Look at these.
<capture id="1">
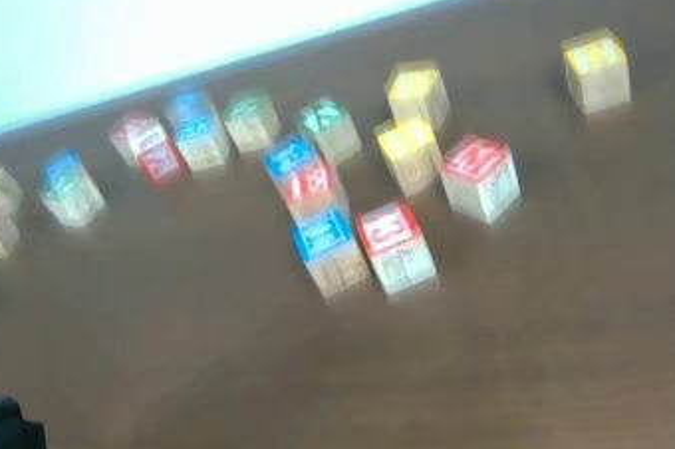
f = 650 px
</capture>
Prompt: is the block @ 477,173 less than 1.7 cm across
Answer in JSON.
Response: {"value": false}

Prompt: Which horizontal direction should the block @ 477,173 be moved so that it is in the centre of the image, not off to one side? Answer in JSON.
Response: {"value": "left"}

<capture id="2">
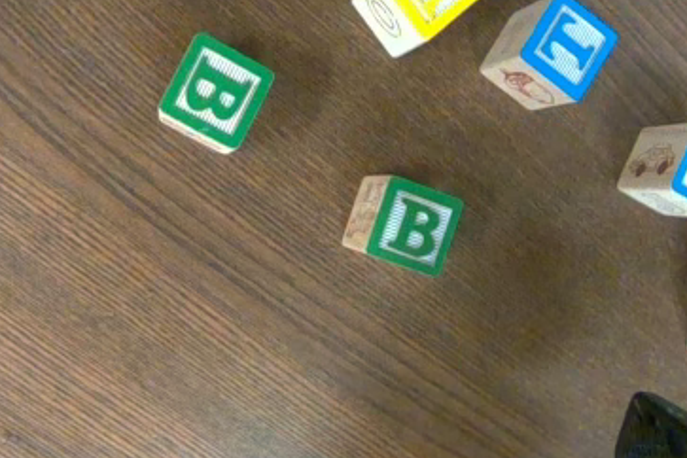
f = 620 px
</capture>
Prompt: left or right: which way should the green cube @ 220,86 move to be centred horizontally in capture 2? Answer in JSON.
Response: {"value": "right"}

